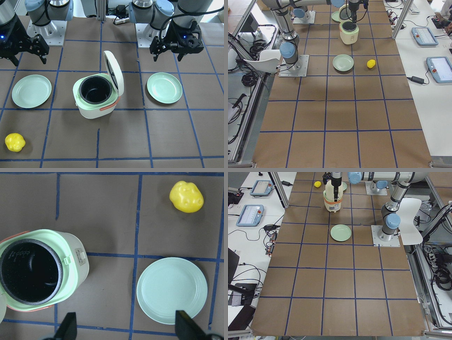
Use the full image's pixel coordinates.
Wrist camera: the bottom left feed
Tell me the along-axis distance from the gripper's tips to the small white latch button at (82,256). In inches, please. 10.5
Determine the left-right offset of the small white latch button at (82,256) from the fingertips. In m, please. left 0.091
